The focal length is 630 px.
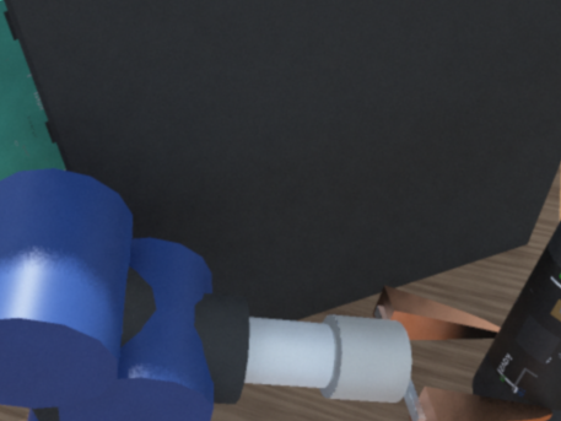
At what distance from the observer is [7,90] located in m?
0.724

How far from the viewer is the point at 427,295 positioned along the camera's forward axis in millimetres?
772

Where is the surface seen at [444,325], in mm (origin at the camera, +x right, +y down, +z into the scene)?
(137, 96, 533)

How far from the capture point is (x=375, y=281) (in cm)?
75.2

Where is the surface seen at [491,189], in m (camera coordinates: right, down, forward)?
(0.233, -0.023, 0.702)

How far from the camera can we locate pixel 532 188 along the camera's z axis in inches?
28.77

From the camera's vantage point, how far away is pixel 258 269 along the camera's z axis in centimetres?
65.2

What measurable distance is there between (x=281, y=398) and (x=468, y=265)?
0.961 ft

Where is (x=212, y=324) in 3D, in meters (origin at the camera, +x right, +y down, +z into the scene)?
(-0.046, 0.077, 0.428)

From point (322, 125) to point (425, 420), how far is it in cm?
24.6

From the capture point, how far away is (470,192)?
0.691 meters

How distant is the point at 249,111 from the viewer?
1.634 ft

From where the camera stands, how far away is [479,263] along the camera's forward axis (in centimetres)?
80.3

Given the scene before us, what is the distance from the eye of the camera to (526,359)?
1.576 ft
